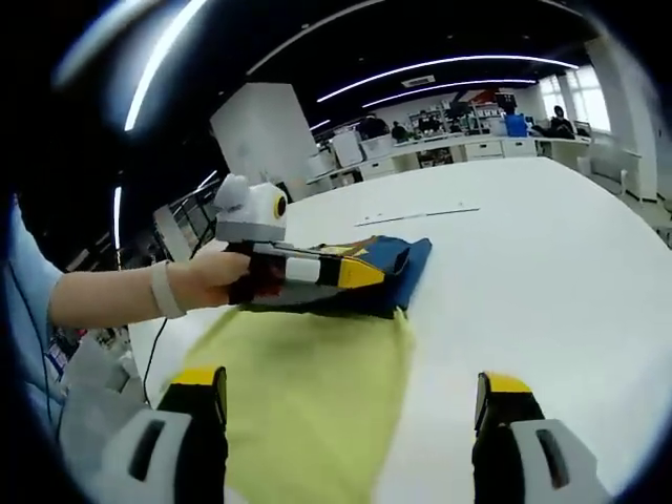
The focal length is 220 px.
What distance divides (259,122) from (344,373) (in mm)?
3151

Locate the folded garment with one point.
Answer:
(378, 263)

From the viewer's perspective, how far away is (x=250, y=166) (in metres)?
2.652

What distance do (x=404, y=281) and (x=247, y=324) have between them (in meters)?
0.242

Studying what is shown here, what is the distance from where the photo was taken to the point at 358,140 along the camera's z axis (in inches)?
84.75

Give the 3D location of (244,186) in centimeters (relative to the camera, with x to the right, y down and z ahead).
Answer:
(-11.1, -8.8, 21.0)

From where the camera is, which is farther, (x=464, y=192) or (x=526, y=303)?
(x=464, y=192)

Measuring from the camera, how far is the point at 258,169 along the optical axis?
8.602ft

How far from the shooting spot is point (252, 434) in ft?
0.506

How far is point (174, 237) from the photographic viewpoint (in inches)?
172.93

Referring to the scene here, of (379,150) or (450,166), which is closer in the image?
(450,166)

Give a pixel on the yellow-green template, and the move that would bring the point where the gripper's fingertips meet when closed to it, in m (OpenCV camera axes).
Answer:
(314, 389), offset (-0.041, 0.056, 0.053)

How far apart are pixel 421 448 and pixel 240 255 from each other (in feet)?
0.740

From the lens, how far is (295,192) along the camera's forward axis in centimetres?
269.6

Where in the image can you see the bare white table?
[546, 273]

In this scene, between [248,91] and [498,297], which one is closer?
[498,297]

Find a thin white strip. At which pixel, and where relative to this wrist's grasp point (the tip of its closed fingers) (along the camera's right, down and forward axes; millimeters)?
(420, 216), offset (141, -161, 309)

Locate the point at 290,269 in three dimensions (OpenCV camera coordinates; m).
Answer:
(-0.052, 0.002, 0.201)

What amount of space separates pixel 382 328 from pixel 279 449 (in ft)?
0.521

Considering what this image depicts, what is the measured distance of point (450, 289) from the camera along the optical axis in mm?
243

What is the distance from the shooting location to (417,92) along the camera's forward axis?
431.1 cm
